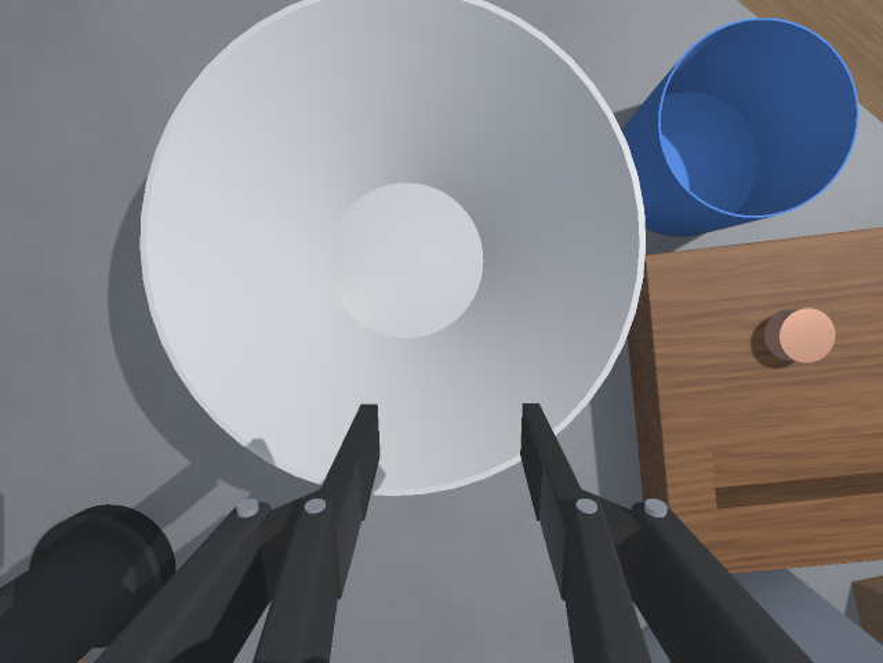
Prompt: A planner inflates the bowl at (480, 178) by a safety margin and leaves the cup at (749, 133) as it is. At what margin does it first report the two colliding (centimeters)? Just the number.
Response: 1.7

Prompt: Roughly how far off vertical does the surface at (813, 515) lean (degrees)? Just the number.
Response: 90

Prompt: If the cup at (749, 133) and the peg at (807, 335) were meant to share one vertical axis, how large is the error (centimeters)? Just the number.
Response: 11.3

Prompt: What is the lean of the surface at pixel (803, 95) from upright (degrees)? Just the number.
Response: 1

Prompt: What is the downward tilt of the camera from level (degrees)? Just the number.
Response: 86

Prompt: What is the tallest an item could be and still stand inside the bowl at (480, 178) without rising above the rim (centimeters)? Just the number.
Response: 7.9

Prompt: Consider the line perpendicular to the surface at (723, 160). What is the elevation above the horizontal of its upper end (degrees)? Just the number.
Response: 90

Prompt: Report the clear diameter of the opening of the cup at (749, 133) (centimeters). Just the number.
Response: 9.1

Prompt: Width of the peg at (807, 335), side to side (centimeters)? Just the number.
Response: 2.9

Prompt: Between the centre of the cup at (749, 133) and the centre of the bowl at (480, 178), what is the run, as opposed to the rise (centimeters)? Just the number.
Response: 18.6

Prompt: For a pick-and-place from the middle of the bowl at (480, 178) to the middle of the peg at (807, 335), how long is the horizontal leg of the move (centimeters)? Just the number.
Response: 22.4

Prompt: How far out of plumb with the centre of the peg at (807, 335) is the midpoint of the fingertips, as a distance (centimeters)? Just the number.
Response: 19.0

